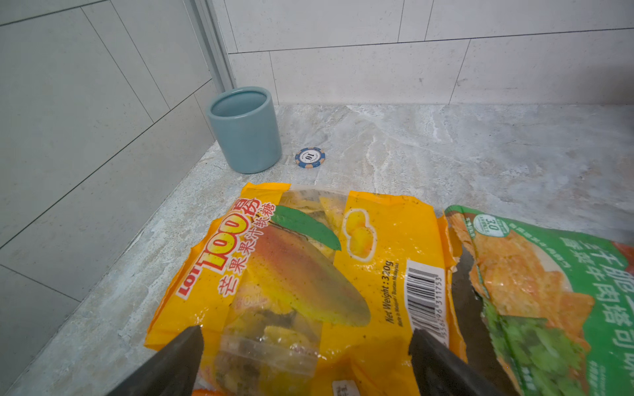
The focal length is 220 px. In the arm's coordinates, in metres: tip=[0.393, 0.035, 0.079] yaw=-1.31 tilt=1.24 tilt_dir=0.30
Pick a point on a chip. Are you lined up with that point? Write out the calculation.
Chip: at (309, 157)
Spot straight below the gripper: (307, 348)
Error right in the image ≈ 0.001 m
Error up in the image ≈ 0.223 m
Image right, in the arm's axes = (cos(yaw), sin(yaw)) = (cos(-1.31), sin(-1.31)) = (0.258, -0.966)
Image up, in the arm's axes = (-sin(yaw), cos(yaw)) = (0.966, 0.258)
Move = error right · image right + error up · image up = 0.001 · (0.258, -0.966) + 0.223 · (0.966, 0.258) = (0.216, 0.057) m
Goal = tip + move = (0.393, 0.035) + (0.216, 0.057) = (0.609, 0.092) m
Distance to move = √(0.216² + 0.057²) = 0.223 m
Lined up (within 0.02 m)? 0.223 ≥ 0.02, so no
